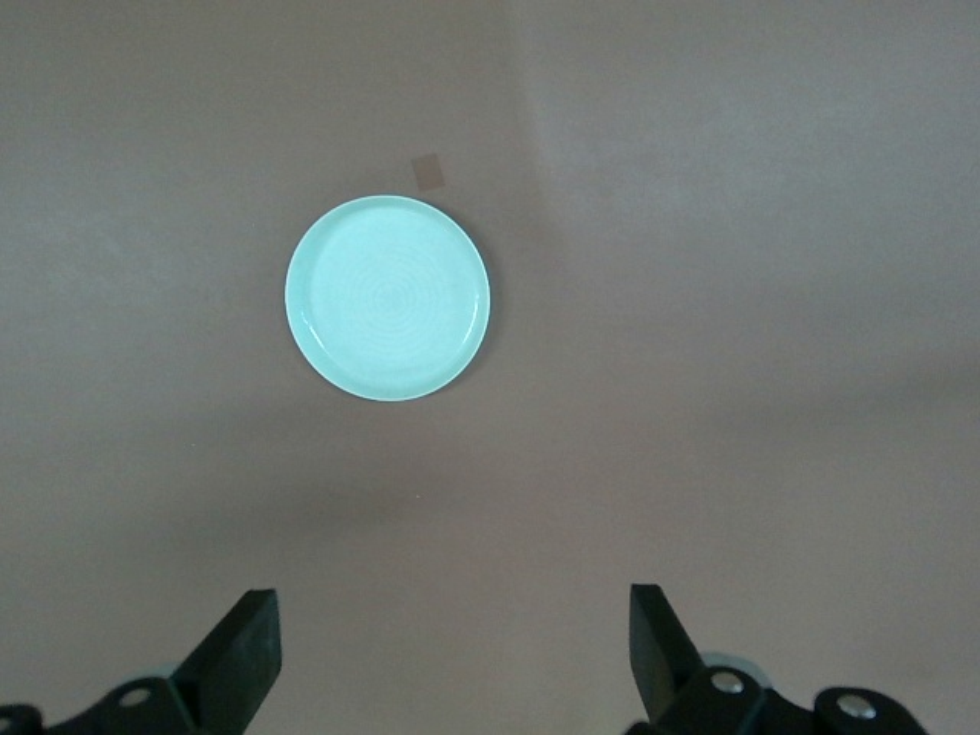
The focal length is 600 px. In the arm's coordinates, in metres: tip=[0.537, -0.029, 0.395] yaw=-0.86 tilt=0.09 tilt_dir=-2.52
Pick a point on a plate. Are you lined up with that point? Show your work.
Plate: pixel (386, 279)
Going straight down, the gripper lands at: (487, 364)
Gap right in the picture ≈ -0.090 m
Gap up in the picture ≈ 0.080 m
Picture right, in the arm's axes = (cos(yaw), sin(yaw)) = (cos(-0.86), sin(-0.86)) = (0.652, -0.758)
Picture up, in the arm's axes = (-sin(yaw), cos(yaw)) = (0.758, 0.652)
Move = gap right × picture right + gap up × picture up = -0.090 × (0.652, -0.758) + 0.080 × (0.758, 0.652) = (0.002, 0.120) m
Goal = tip + move = (0.537, -0.029) + (0.002, 0.120) = (0.539, 0.091) m
Distance to move = √(0.002² + 0.120²) = 0.120 m
Lined up (within 0.02 m)? 0.120 ≥ 0.02, so no
